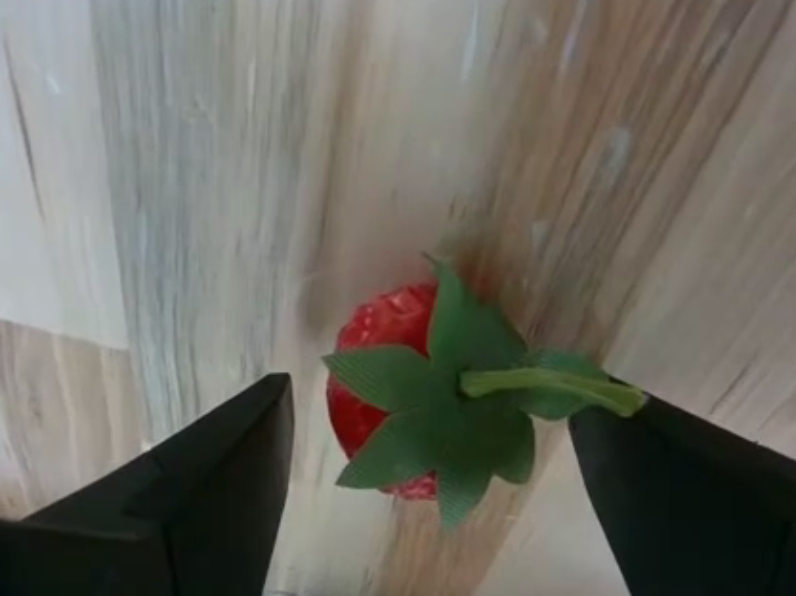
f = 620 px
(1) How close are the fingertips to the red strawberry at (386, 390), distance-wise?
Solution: 0.029 m
